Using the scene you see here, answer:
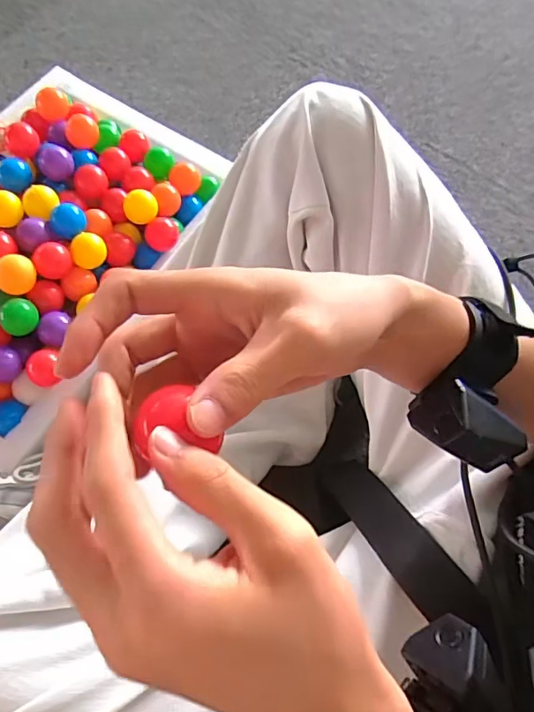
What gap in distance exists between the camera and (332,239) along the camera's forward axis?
0.432 meters

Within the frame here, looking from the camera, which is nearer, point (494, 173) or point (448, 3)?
point (494, 173)

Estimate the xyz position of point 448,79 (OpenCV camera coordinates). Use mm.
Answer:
(278, -426, 801)

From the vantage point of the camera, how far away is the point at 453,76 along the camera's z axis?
804 millimetres

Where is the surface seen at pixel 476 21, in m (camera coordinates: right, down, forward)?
(0.342, -0.550, 0.857)

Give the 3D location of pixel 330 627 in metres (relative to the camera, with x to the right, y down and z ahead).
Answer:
(0.020, 0.089, 0.166)

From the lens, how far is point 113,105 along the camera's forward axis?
0.658 meters

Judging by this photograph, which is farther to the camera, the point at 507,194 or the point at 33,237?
the point at 507,194

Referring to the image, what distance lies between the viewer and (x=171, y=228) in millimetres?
556

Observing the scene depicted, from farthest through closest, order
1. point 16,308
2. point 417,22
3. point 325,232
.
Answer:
1. point 417,22
2. point 16,308
3. point 325,232

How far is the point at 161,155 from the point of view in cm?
59.7

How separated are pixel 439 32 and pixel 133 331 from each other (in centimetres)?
87.8

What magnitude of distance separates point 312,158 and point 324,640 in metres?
0.361

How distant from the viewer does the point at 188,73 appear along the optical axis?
30.83 inches

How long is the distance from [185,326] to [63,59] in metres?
0.756

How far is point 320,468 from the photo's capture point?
0.470 m

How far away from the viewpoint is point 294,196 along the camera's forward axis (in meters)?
0.427

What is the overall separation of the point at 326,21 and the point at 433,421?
2.679 feet

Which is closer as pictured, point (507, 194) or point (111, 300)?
point (111, 300)

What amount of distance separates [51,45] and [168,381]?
782 millimetres

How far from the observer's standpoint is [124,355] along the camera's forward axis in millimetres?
227

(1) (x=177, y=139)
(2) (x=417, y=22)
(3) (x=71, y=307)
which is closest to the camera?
(3) (x=71, y=307)

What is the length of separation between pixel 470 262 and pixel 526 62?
59.4cm
